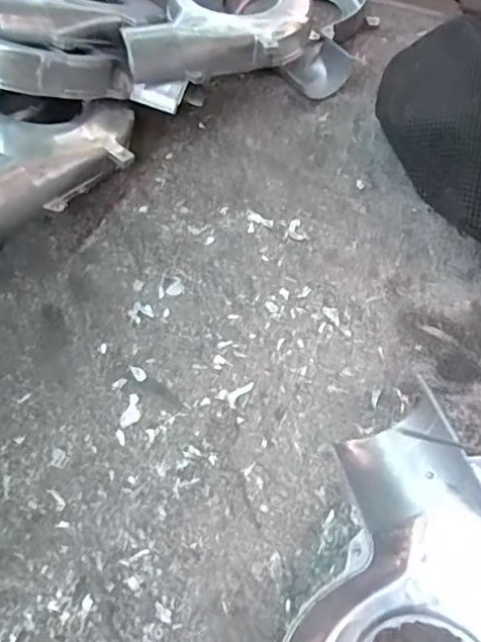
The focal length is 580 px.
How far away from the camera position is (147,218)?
471 millimetres

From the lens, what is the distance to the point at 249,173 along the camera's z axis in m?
0.486

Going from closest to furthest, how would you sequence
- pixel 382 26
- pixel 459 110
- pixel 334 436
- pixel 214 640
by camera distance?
pixel 214 640
pixel 334 436
pixel 459 110
pixel 382 26

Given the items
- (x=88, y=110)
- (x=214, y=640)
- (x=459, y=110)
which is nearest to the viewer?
(x=214, y=640)

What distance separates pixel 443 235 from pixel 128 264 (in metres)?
0.241

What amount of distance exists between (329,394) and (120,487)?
0.454 ft

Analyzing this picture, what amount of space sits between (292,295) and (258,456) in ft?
0.388

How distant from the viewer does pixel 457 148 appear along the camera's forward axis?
0.412 m

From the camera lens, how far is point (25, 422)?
1.282ft

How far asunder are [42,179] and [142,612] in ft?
0.944

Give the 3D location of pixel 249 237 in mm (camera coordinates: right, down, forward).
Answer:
(8, -66, 451)

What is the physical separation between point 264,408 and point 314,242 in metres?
0.140

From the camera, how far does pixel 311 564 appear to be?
12.89 inches

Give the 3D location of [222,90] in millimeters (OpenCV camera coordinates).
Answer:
(-16, -225, 552)

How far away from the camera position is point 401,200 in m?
0.453

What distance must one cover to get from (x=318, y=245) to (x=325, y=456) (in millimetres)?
163

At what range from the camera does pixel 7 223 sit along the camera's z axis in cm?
41.0

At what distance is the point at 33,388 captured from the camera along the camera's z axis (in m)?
0.403

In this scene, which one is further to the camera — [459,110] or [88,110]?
[88,110]

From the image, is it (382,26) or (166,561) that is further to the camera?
(382,26)

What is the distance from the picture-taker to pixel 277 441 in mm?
365

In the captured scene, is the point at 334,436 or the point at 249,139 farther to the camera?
the point at 249,139

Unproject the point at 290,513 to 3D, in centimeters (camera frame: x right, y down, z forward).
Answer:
(3.0, 10.9, 34.4)
